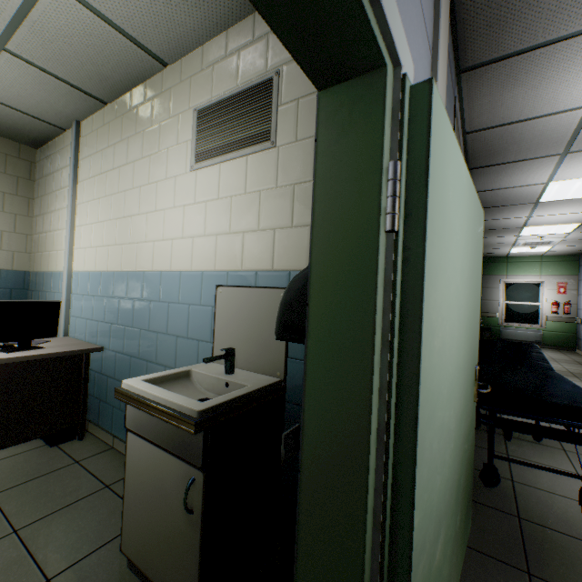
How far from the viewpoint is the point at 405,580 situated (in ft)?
2.50

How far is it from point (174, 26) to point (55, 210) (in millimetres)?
2749

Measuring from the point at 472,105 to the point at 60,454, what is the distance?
4.80m

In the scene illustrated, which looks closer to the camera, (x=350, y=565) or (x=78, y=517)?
(x=350, y=565)

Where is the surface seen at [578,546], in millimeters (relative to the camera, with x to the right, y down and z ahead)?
(1768, 1572, 1787)

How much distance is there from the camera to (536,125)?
2936 millimetres

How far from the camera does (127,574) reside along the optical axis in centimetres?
148

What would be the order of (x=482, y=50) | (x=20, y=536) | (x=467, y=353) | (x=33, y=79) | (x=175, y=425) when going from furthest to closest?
(x=33, y=79) → (x=482, y=50) → (x=20, y=536) → (x=467, y=353) → (x=175, y=425)

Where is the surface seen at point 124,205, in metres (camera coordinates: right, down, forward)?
(-1.56, -0.79, 2.72)

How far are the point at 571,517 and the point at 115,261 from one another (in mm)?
4150

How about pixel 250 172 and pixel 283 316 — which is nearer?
pixel 283 316

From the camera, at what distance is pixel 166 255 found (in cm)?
233

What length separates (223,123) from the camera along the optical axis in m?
2.02

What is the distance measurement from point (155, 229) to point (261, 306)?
130 cm

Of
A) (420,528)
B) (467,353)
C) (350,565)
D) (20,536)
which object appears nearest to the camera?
(350,565)

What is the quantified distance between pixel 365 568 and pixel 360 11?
1.30m

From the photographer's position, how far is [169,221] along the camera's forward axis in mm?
2326

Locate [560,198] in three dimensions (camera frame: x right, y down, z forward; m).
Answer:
(4.53, -1.55, 4.89)

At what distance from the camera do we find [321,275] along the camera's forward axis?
2.74ft

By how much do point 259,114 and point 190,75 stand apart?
894mm

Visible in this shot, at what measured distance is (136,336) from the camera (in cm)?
252

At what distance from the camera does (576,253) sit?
31.6 ft

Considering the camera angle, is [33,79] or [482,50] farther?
[33,79]
